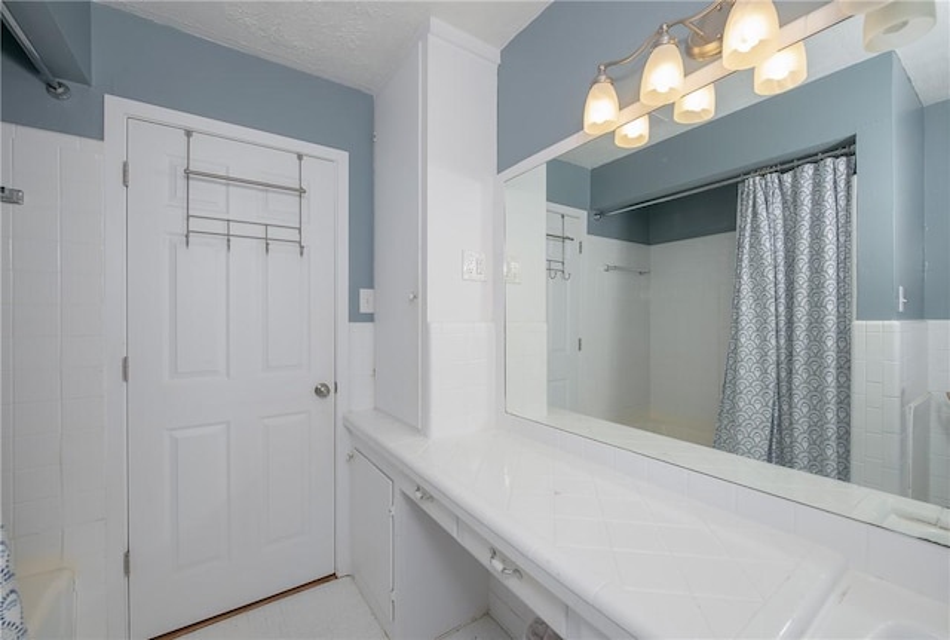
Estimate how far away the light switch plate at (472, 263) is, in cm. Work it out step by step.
Opposite edges: (473, 250), (473, 280)
Real size ≈ 13.1 cm
Size in pixels = 280 − 250 = 30 px
Focal length ≈ 390 px
Distance from the camera = focal length × real size / size in pixels = 390 × 13.1 / 30 = 170.3 cm
